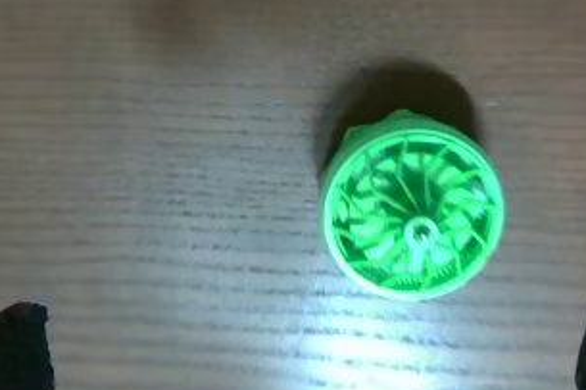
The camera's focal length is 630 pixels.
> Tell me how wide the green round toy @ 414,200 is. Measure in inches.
2.0 in
